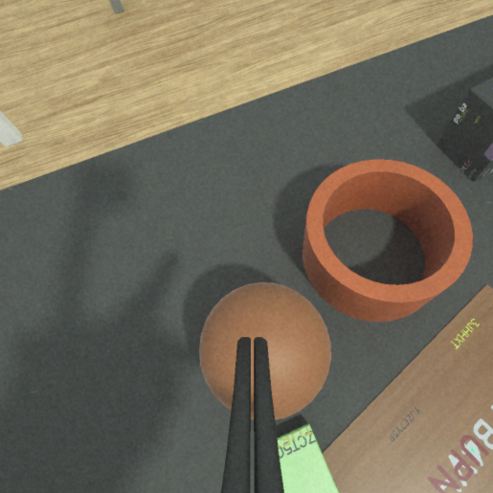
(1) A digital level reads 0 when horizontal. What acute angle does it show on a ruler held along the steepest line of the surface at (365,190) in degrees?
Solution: 90
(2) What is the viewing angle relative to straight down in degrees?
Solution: 25
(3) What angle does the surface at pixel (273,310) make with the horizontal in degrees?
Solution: 23
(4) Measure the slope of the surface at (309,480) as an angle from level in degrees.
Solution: 0
